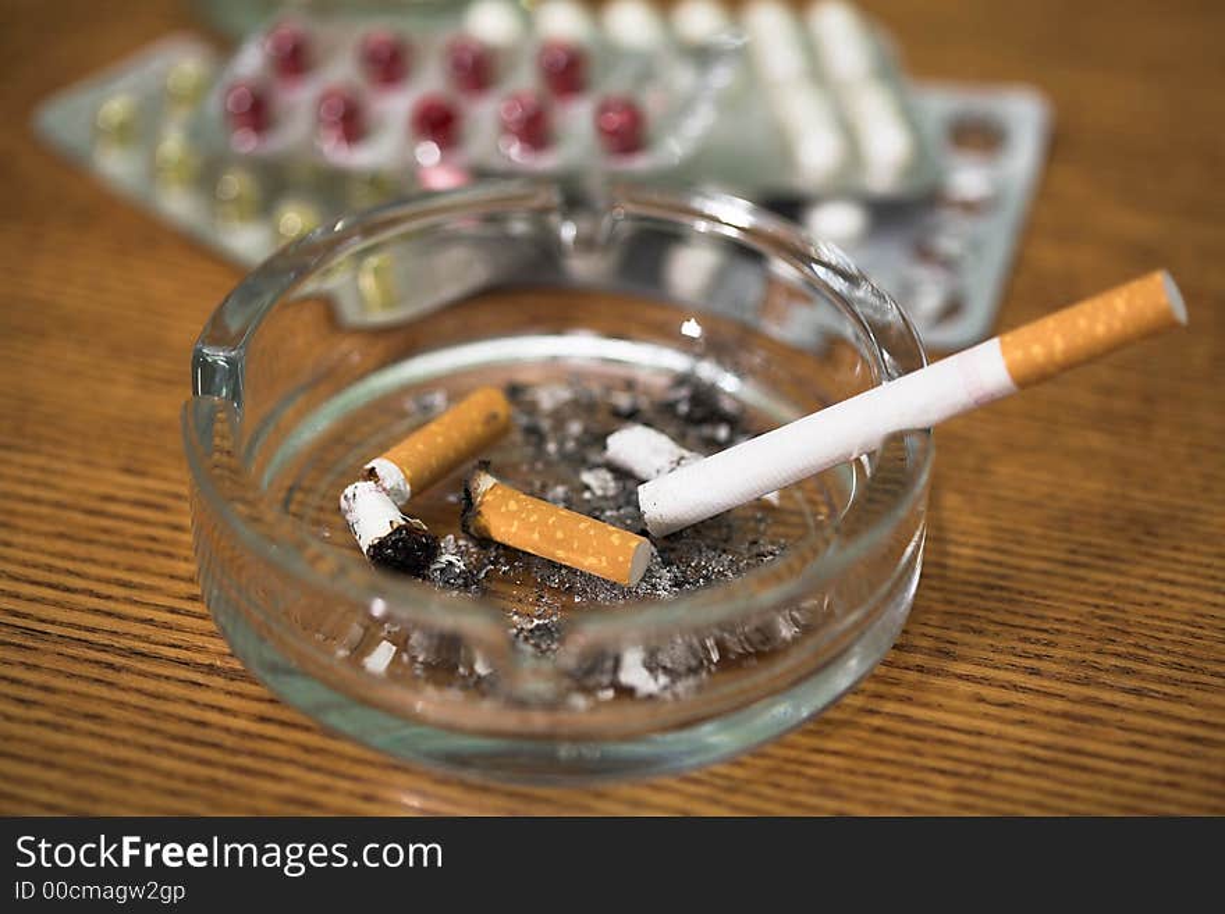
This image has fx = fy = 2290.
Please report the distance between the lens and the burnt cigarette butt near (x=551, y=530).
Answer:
I'd say 11.6 inches.
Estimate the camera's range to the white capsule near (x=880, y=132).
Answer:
Roughly 15.2 inches.
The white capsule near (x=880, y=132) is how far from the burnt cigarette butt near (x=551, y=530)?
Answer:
I'd say 4.9 inches.
